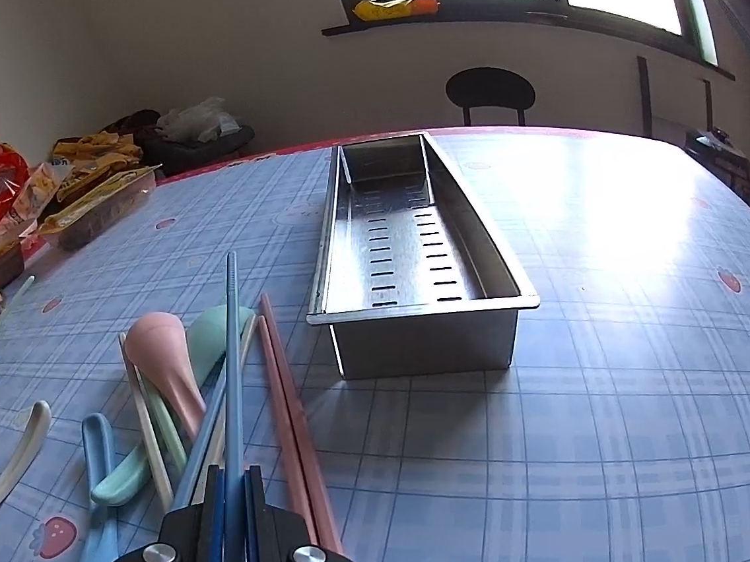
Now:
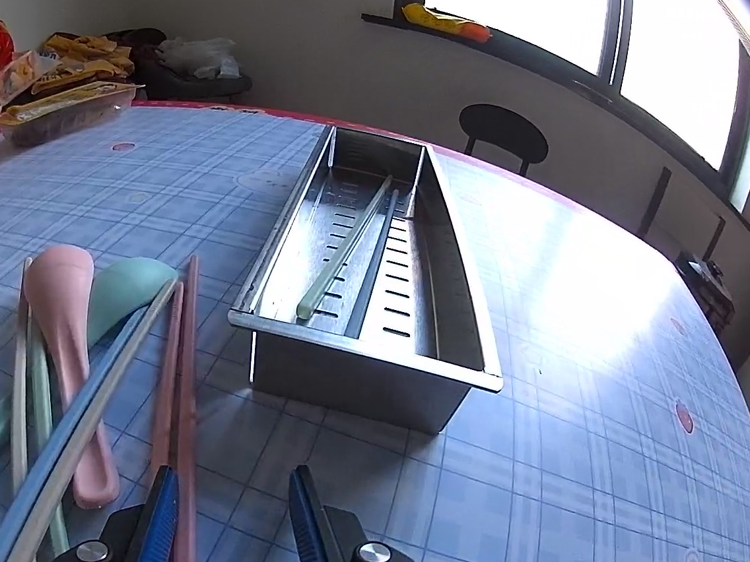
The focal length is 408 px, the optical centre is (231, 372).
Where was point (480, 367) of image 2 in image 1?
[517, 293]
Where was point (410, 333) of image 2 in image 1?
[461, 296]
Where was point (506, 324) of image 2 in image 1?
[541, 260]
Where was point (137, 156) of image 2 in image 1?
[181, 227]
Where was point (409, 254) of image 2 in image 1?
[441, 233]
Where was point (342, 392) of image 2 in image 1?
[418, 356]
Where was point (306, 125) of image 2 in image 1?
[316, 153]
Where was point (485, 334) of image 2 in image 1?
[515, 269]
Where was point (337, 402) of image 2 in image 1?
[417, 366]
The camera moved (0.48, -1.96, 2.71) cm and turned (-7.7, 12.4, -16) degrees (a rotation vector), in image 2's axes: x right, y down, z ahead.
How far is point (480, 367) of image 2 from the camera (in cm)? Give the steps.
Same point in image 1: (517, 293)
Lens distortion: too large to triangulate
Depth by eye ≈ 12.2 cm
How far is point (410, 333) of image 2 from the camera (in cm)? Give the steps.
Same point in image 1: (461, 296)
Lens distortion: too large to triangulate
Depth by eye ≈ 18.8 cm
